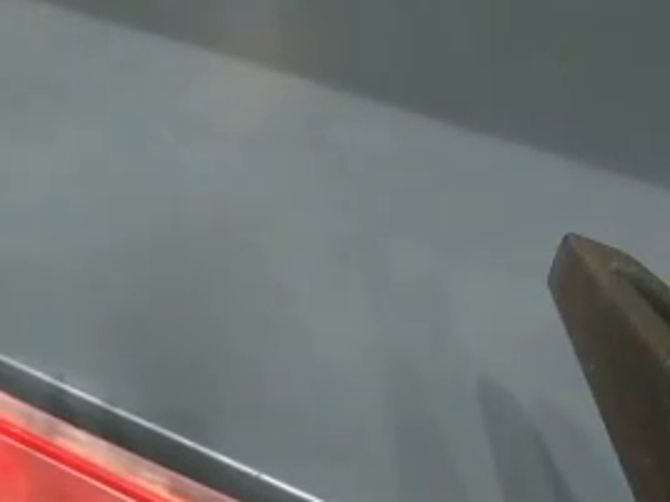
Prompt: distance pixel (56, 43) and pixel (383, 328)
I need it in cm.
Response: ~19.3 cm

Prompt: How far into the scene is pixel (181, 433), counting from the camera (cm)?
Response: ~21.2 cm

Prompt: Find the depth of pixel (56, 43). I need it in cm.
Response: ~33.5 cm

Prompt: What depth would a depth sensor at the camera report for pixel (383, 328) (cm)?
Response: ~24.9 cm

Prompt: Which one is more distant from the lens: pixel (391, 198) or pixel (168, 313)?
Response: pixel (391, 198)

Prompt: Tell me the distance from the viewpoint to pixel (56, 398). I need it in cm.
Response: ~21.2 cm

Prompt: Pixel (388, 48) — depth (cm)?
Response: ~36.1 cm

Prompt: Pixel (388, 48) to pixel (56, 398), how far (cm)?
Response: ~21.8 cm

